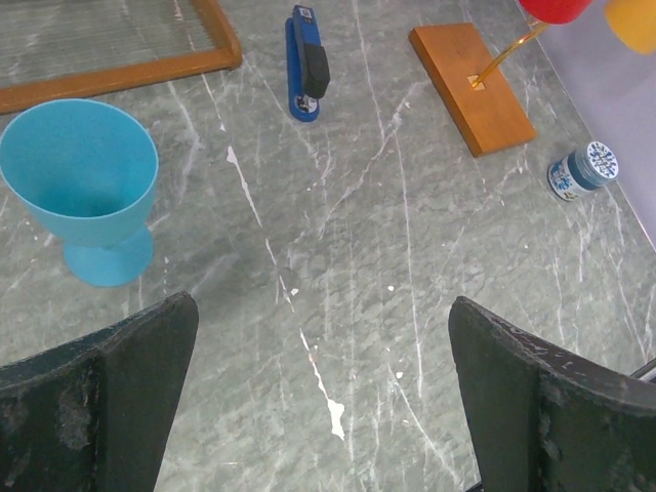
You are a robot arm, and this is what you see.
<question>Assess if the point at x=37, y=385 is at a larger distance from the camera than the point at x=14, y=227. True or false?</question>
<answer>False</answer>
<question>Estimate the true distance between the point at x=411, y=302 and the point at x=14, y=227. Reply in plain English.</question>
<answer>Straight line: 15.5 in.</answer>
<question>What is the distance between the camera and the point at x=411, y=302? Reply in plain English.</question>
<answer>Close to 19.7 in.</answer>
<question>What's the depth of the point at x=335, y=261 in this frame? Reply in plain English.</question>
<answer>About 19.2 in from the camera.</answer>
